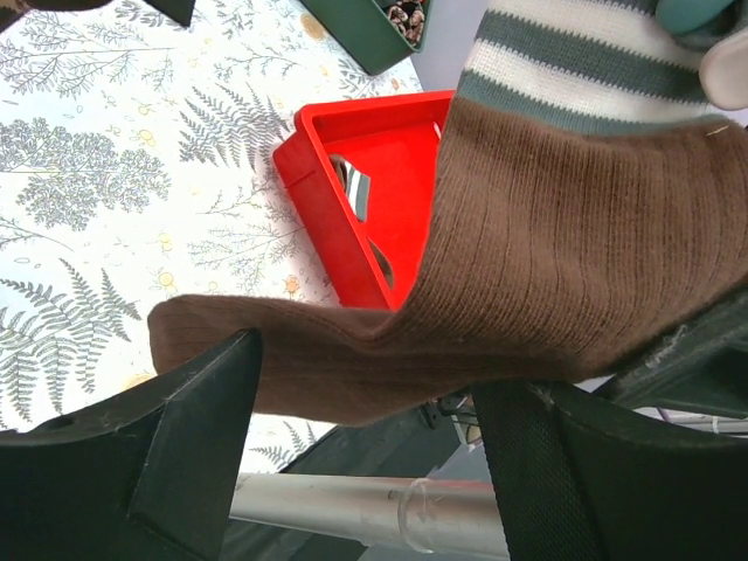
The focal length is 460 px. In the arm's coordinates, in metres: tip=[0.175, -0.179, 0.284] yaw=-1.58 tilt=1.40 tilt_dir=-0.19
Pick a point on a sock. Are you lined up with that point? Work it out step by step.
Sock: pixel (590, 216)
Going straight down, the gripper lands at: (360, 340)
Gap right in the image: about -0.009 m, ignoring height (the point only appears right of the landing spot because of the viewpoint)
Gap up in the image: about 0.008 m
Image right, in the arm's axes = (cos(yaw), sin(yaw)) = (cos(-1.58), sin(-1.58)) = (-0.009, -1.000)
Image up, in the arm's axes = (-sin(yaw), cos(yaw)) = (1.000, -0.009)
Move = gap right * image right + gap up * image up = -0.009 * (-0.009, -1.000) + 0.008 * (1.000, -0.009) = (0.008, 0.009) m
Target = tip + move = (0.175, -0.179) + (0.008, 0.009) = (0.183, -0.170) m
Distance to move = sqrt(0.008^2 + 0.009^2) = 0.012 m
Lined up (within 0.02 m)? 0.012 < 0.02, so yes
